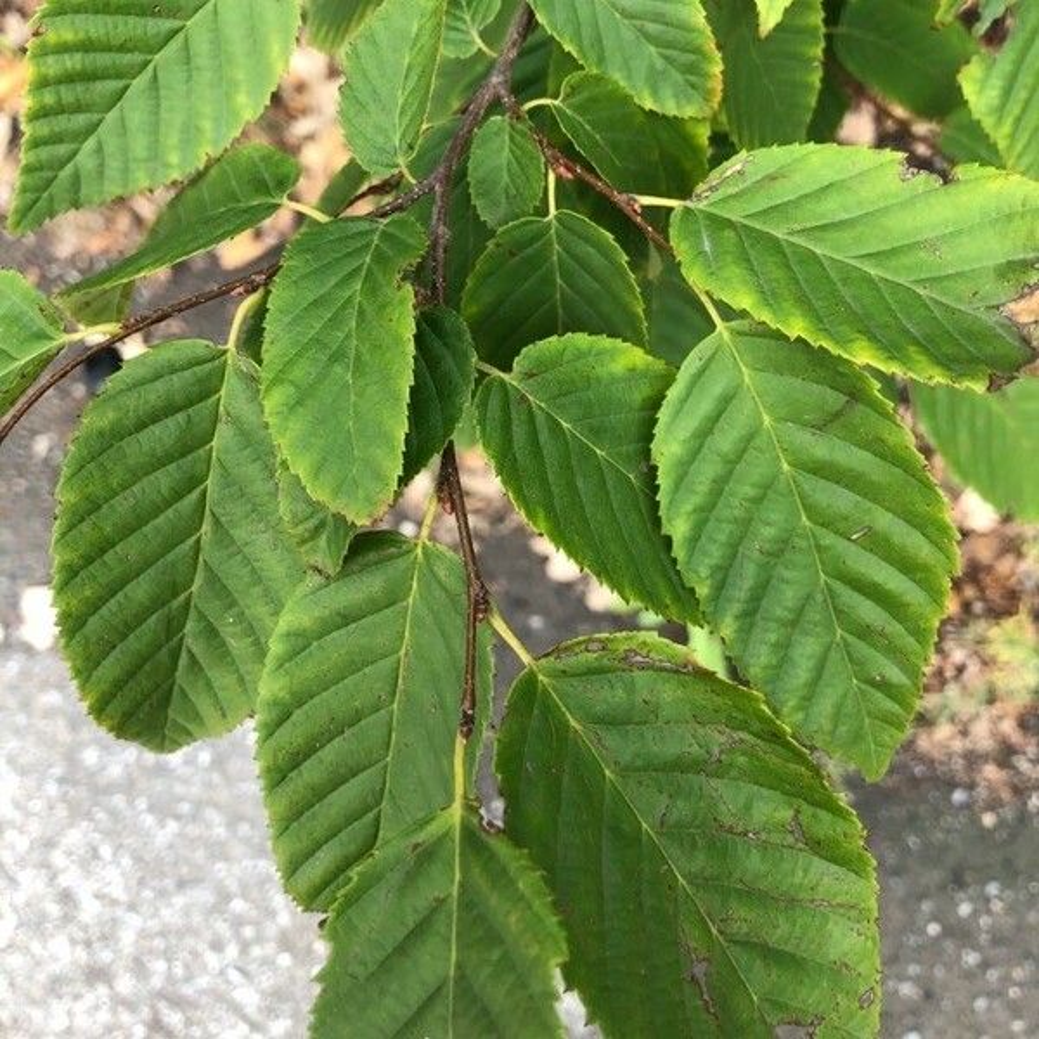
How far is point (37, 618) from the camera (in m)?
0.77
